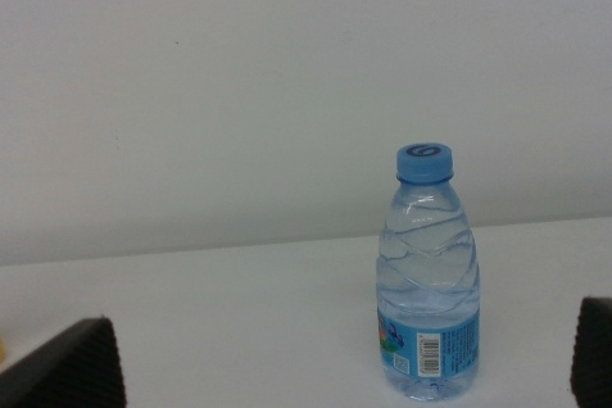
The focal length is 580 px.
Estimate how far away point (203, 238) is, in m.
0.666
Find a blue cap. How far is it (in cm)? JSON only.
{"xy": [422, 158], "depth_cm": 31.2}
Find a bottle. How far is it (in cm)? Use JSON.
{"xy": [427, 281], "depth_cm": 33.1}
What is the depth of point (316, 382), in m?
0.404
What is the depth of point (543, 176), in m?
0.632
